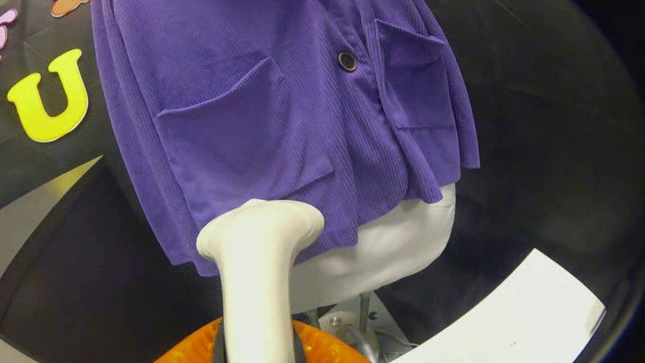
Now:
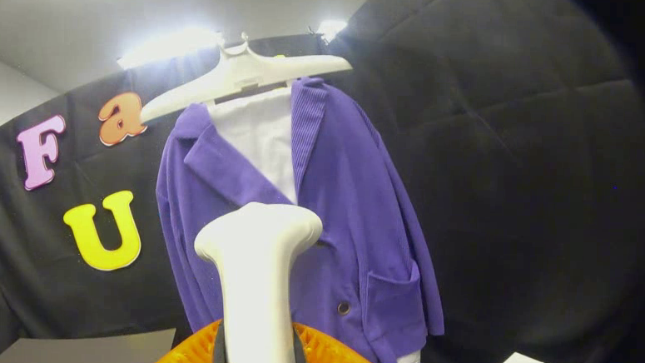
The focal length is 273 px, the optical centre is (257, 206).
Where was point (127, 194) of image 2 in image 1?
[75, 52]
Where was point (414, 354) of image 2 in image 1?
[448, 189]
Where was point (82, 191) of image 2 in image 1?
[28, 63]
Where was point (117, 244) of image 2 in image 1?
[63, 106]
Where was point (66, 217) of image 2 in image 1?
[10, 94]
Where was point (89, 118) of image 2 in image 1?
[42, 2]
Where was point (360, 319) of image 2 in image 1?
[375, 92]
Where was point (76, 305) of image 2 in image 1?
[23, 194]
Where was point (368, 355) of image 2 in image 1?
[392, 160]
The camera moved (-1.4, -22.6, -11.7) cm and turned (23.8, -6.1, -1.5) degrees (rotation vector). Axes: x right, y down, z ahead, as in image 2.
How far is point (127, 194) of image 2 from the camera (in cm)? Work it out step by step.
Same point in image 1: (75, 52)
Lens distortion: too large to triangulate
Depth by eye ≈ 95.1 cm
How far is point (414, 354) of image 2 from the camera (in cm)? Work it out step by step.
Same point in image 1: (448, 189)
Lens distortion: too large to triangulate
Depth by eye ≈ 37.8 cm
